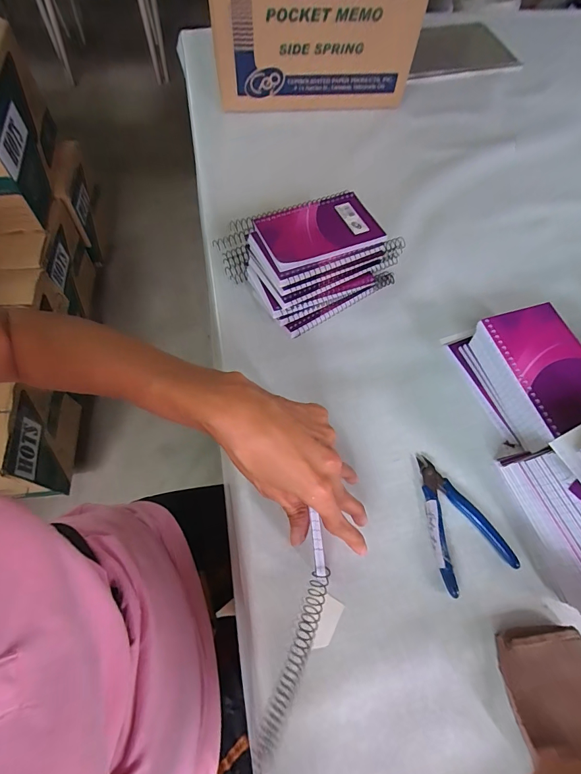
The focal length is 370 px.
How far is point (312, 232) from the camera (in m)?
0.41
